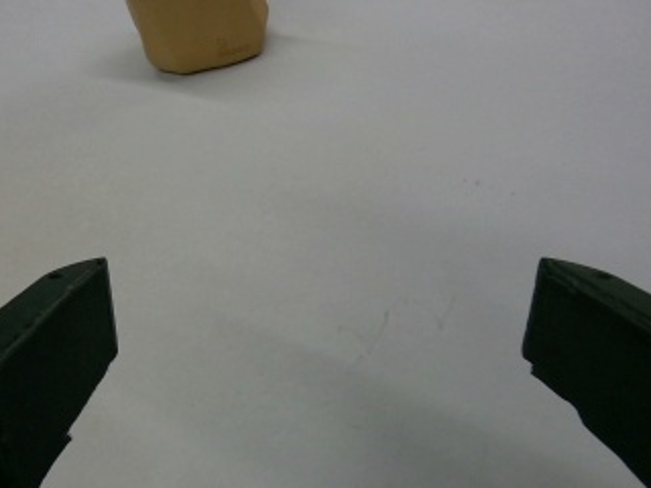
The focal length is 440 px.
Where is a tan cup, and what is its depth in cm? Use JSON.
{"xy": [202, 35], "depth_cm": 24.8}
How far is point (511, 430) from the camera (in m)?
0.127
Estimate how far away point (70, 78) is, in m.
0.280
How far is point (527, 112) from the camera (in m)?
0.215
